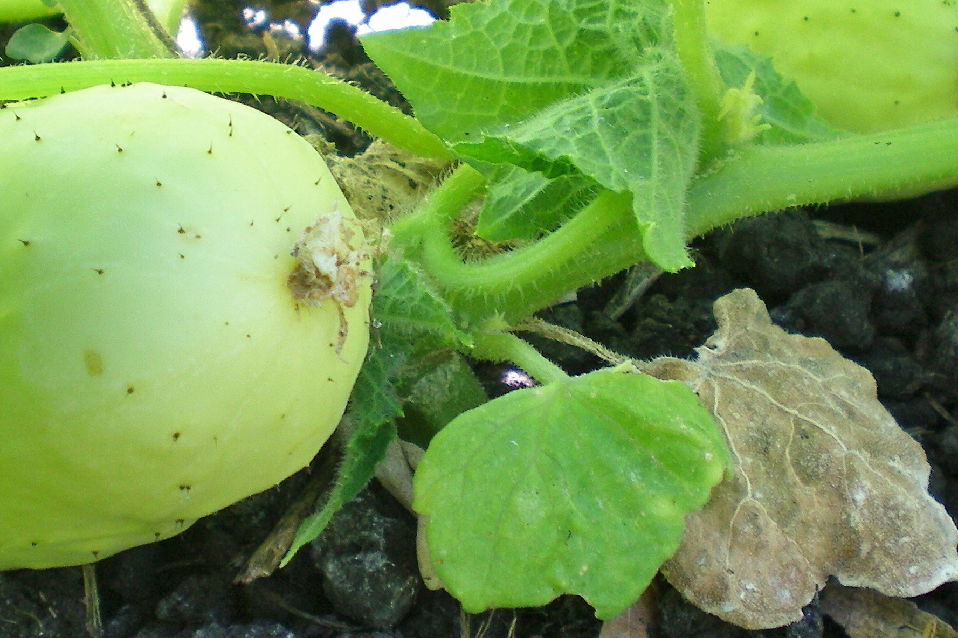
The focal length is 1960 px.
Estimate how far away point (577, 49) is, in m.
0.329
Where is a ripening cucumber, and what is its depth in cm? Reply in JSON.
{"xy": [119, 323], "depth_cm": 27.4}
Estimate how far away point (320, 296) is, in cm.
28.8
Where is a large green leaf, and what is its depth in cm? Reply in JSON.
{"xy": [564, 80], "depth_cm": 32.8}
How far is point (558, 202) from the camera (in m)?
0.325
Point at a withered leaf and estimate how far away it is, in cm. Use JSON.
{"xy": [802, 478], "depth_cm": 31.6}
